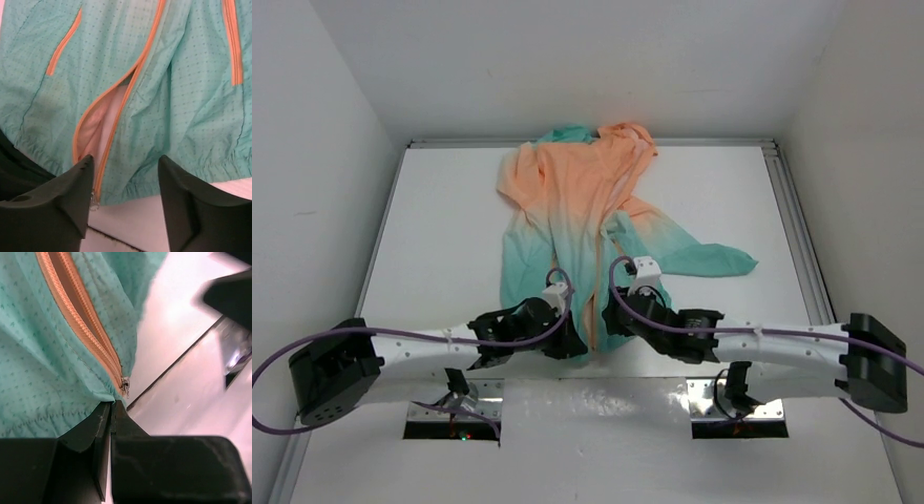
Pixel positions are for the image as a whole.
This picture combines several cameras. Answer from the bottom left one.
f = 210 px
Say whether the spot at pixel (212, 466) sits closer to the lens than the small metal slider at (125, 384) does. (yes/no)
yes

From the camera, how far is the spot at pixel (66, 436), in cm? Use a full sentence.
The spot at pixel (66, 436) appears at a camera distance of 8.0 cm.

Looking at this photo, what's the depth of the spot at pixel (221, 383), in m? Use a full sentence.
From where the picture was taken, the spot at pixel (221, 383) is about 0.354 m away.

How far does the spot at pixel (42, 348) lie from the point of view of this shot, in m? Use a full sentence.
The camera sees the spot at pixel (42, 348) at a depth of 0.145 m.

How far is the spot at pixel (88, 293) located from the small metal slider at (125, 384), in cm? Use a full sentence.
The vector from the spot at pixel (88, 293) to the small metal slider at (125, 384) has a length of 7.2 cm.

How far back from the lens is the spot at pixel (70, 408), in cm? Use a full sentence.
The z-distance from the camera to the spot at pixel (70, 408) is 16.1 cm.

